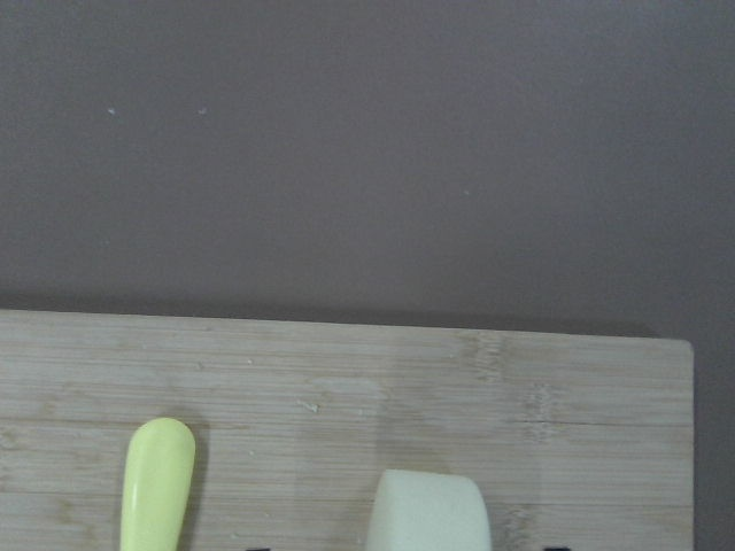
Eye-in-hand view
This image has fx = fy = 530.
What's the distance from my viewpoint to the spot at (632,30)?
Estimated at 23.9 centimetres.
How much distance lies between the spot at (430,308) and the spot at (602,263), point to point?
7.7 centimetres or so.
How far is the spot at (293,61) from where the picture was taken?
Somewhere near 22.5 centimetres.
